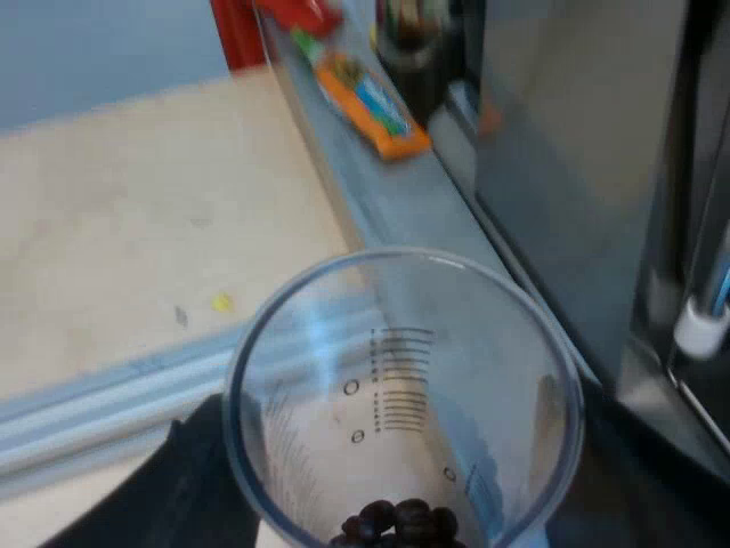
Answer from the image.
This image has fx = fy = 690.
Along the viewing direction, how far away is the point at (x=220, y=354)? 29.6 cm.
Along the viewing direction, how far away is the point at (x=318, y=184)? 40.8 cm.
Along the viewing direction, how far away is the point at (x=578, y=360)? 25.0 cm.
Along the viewing direction, how far away is the point at (x=357, y=69)? 37.1 cm.
Along the viewing direction, how far away is the point at (x=94, y=184)? 43.2 cm.
Along the viewing direction, how far away is the point at (x=472, y=198)? 31.0 cm.
